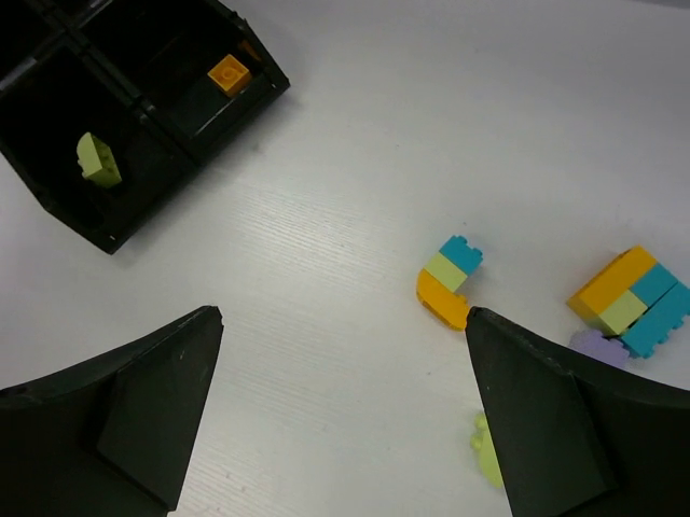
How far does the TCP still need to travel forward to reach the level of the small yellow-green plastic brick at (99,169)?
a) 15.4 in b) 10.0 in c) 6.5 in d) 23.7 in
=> b
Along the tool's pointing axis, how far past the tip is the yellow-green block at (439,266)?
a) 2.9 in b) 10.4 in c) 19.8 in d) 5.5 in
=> d
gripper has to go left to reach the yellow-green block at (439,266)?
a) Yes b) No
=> b
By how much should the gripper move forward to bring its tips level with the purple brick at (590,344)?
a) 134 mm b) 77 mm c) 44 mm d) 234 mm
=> b
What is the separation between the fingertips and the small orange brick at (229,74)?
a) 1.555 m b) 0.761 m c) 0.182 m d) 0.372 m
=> d
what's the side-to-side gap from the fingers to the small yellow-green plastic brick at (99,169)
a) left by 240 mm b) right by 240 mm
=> a
